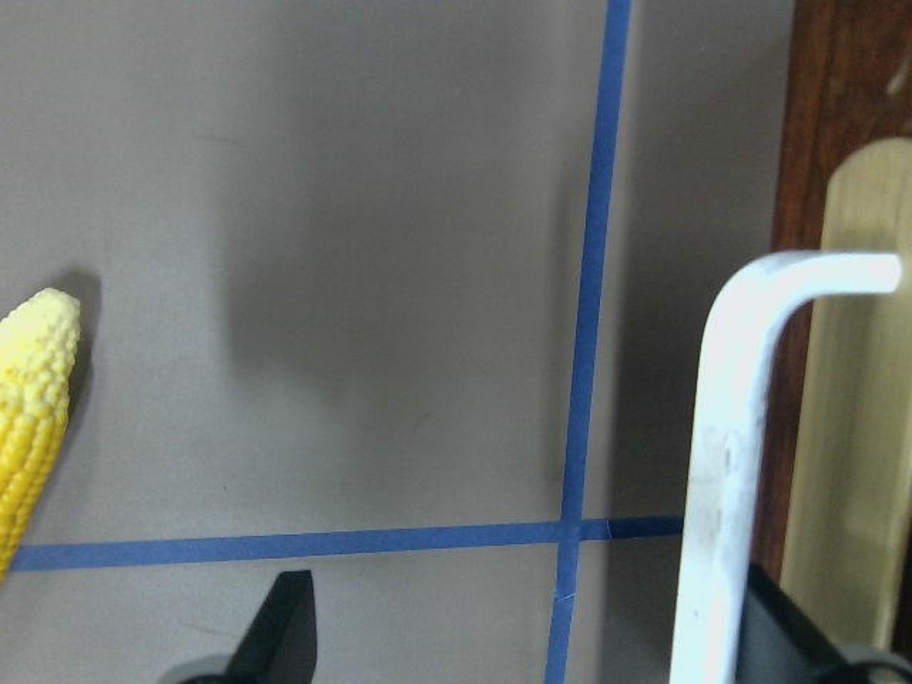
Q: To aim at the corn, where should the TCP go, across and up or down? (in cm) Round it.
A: 14 cm left / 5 cm up
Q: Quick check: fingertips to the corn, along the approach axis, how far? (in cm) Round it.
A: 5 cm
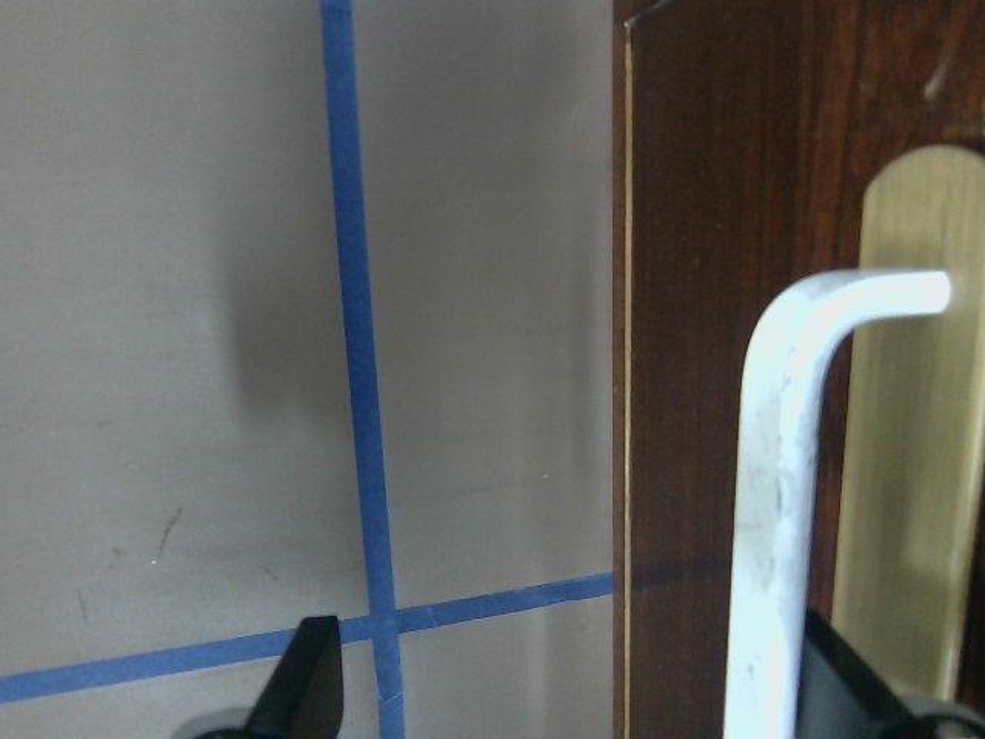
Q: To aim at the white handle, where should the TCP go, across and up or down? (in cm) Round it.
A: 4 cm right / 7 cm up
